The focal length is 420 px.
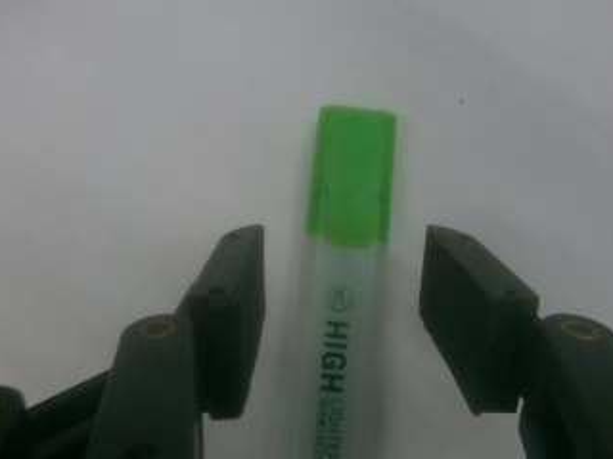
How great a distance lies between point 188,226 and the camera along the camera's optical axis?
147 millimetres

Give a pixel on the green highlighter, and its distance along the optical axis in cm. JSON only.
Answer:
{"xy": [347, 278], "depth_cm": 13.1}

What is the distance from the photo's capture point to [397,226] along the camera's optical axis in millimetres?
145

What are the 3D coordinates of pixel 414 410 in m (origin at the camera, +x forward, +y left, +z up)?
(0.139, -0.036, -0.061)

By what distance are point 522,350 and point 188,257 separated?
0.108m

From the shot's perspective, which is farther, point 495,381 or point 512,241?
point 512,241

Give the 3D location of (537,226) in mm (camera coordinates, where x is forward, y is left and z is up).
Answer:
(145, -81, 1)

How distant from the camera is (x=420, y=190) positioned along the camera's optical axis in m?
0.147

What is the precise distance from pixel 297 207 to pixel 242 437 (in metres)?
0.080

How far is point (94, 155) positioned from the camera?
0.149 metres

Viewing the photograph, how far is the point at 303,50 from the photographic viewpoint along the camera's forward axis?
15.2cm

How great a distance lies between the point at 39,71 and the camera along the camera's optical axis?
0.153 meters

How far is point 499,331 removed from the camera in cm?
7.1

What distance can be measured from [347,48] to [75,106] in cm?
10.2

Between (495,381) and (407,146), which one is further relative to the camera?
(407,146)

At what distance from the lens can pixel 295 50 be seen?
0.152 metres

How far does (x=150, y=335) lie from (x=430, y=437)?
0.112 metres
